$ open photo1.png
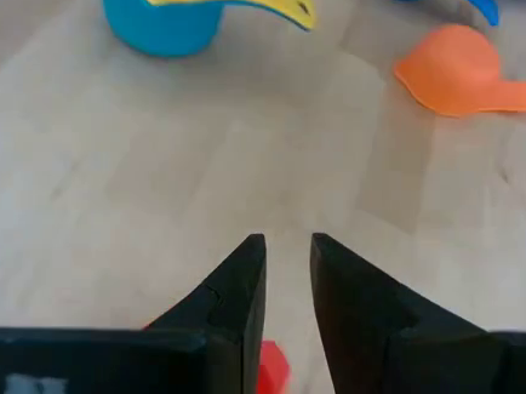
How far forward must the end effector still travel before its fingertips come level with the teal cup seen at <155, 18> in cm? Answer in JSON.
{"estimate_cm": 16.0}
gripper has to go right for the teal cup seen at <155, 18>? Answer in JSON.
{"estimate": false}
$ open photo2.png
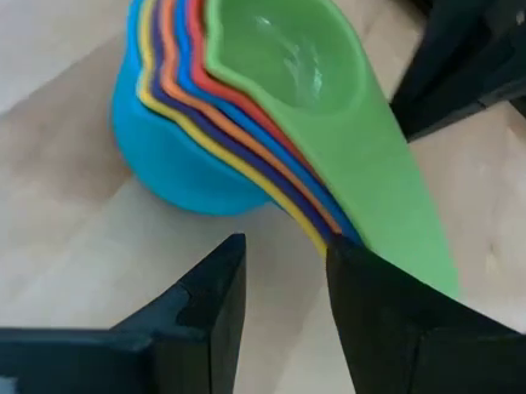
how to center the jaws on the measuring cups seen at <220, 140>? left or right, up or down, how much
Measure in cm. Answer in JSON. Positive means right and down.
{"right_cm": -1.8, "down_cm": -3.0}
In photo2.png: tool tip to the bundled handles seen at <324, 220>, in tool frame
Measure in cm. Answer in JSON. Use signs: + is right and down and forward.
{"right_cm": 1.2, "down_cm": -0.6, "forward_cm": 0.7}
